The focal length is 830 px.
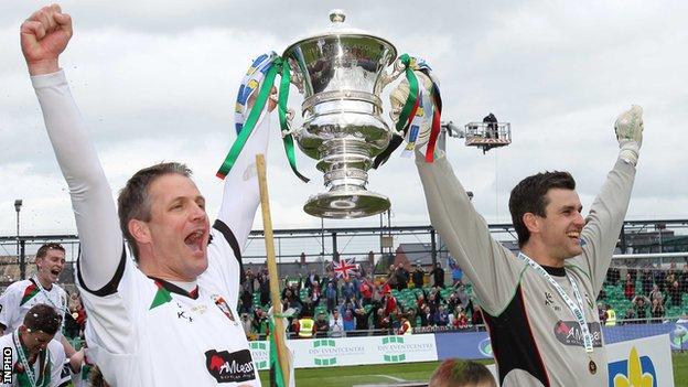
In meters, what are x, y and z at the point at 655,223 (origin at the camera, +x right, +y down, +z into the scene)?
(13.50, 1.29, 35.97)

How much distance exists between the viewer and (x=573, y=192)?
4.05m

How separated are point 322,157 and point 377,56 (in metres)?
0.52

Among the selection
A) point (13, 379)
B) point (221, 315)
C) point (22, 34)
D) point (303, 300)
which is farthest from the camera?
point (303, 300)

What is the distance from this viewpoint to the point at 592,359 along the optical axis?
362 centimetres

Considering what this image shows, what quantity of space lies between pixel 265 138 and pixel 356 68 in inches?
20.3

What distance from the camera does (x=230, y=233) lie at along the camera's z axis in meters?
3.35

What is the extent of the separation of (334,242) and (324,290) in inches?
185

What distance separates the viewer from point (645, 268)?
11.1m

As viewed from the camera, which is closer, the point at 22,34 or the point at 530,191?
the point at 22,34

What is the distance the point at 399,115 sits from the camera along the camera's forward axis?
365 centimetres

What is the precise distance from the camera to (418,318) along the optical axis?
2486 cm

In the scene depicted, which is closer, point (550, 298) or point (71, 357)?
point (550, 298)

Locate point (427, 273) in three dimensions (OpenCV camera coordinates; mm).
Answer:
(3057, 2956, 30469)

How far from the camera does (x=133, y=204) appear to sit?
9.34 ft

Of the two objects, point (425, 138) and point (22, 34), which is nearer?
point (22, 34)

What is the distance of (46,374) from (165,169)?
16.5 feet

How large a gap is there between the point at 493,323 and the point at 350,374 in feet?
47.7

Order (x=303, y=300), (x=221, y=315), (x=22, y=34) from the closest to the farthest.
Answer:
(x=22, y=34), (x=221, y=315), (x=303, y=300)

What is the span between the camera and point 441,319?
2419 cm

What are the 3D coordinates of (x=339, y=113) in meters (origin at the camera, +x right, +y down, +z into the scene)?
(-0.02, -0.35, 3.60)

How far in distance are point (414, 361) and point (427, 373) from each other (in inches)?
141

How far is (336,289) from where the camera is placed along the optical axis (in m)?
25.7
